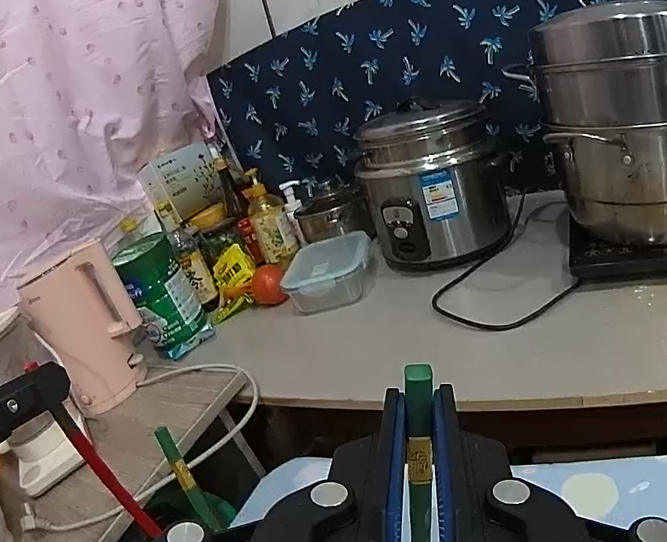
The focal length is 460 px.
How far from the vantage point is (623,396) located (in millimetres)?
384

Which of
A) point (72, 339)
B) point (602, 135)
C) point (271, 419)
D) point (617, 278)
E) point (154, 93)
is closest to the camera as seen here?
point (602, 135)

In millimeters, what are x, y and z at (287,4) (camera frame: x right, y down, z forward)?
(-147, -690, 1067)

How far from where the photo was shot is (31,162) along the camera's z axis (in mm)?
735

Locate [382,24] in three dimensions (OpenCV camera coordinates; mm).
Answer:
(85, -525, 886)

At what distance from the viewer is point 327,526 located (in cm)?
6.9

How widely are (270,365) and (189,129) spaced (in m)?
0.748

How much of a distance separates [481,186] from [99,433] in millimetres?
722

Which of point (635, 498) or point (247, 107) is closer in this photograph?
point (635, 498)

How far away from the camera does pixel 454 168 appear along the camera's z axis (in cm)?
69.6

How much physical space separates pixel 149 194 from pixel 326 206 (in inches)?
17.34

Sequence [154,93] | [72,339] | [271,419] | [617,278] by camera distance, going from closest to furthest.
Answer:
[617,278]
[72,339]
[271,419]
[154,93]

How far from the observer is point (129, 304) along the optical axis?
0.676 metres

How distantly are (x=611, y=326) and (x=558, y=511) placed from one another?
0.515 metres

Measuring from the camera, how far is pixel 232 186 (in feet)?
3.523

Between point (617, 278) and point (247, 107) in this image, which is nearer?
point (617, 278)

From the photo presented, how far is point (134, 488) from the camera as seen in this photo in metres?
0.472

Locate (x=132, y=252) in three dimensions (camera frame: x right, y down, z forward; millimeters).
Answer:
(-369, -35, 788)

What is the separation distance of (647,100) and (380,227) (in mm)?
475

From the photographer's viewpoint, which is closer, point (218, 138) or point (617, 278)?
point (617, 278)

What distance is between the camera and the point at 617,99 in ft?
1.481

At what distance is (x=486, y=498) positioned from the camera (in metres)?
0.068

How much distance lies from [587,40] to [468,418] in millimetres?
485
